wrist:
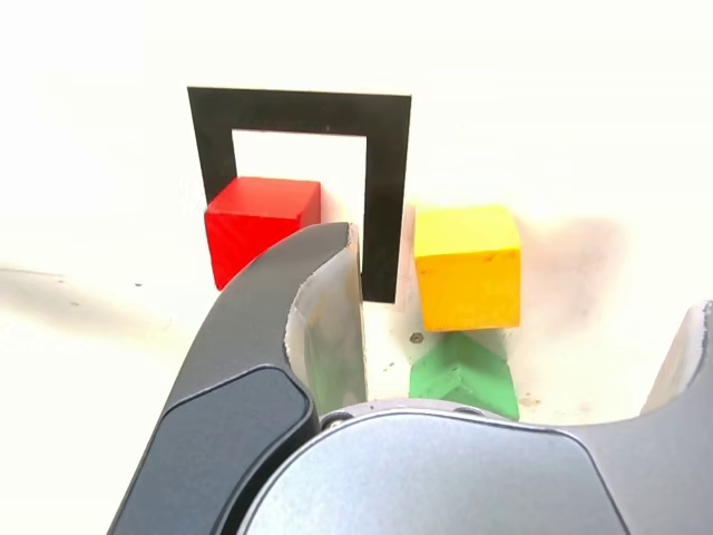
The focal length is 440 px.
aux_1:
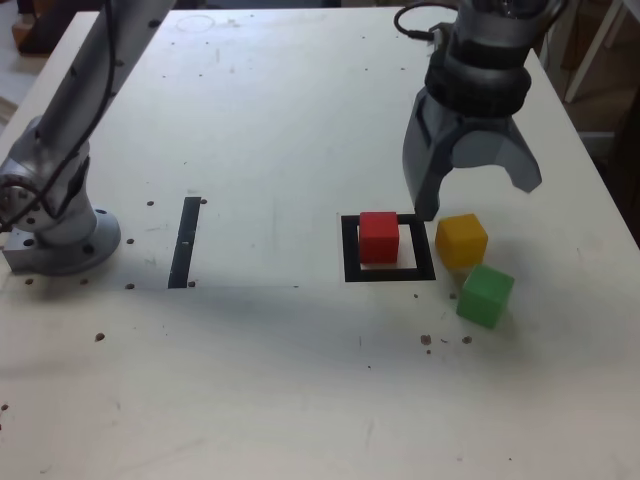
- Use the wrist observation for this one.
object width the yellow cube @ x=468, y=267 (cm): 4.0
